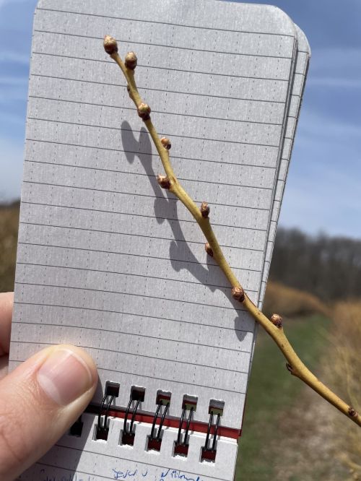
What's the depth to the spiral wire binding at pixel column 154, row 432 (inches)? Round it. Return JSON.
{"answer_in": 9}

